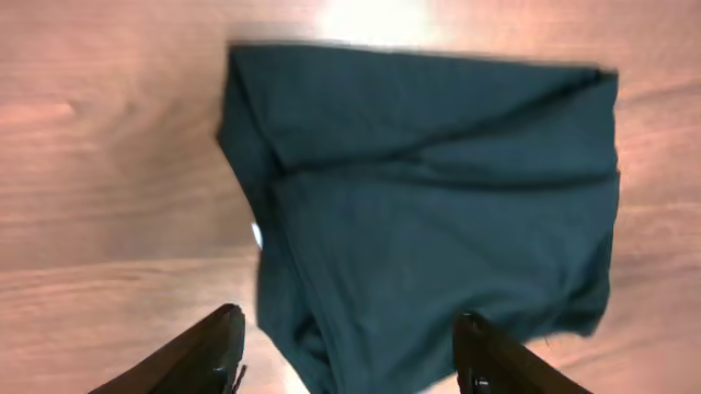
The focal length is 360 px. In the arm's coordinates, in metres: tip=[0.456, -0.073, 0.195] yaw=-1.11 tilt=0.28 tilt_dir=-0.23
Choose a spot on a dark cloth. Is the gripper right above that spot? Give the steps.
Dark cloth: at (424, 163)
Spot straight below the gripper: (306, 182)
Offset right in the image ≈ 0.098 m
Offset up in the image ≈ 0.014 m
Image right, in the arm's axes = (cos(yaw), sin(yaw)) = (cos(-1.11), sin(-1.11)) = (0.445, -0.896)
Image up, in the arm's axes = (-sin(yaw), cos(yaw)) = (0.896, 0.445)
Move = offset right × image right + offset up × image up = 0.098 × (0.445, -0.896) + 0.014 × (0.896, 0.445) = (0.056, -0.082) m
New position = tip + move = (0.456, -0.073) + (0.056, -0.082) = (0.512, -0.155) m
Distance to move = √(0.056² + (-0.082)²) = 0.099 m
Lined up (within 0.02 m)? 0.099 ≥ 0.02, so no
